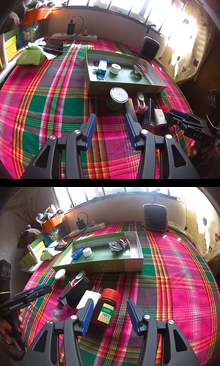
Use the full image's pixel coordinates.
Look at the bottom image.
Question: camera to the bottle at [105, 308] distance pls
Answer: Roughly 10.7 centimetres.

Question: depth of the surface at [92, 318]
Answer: Roughly 10.1 centimetres.

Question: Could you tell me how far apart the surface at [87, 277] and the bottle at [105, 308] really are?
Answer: Roughly 10.9 centimetres.

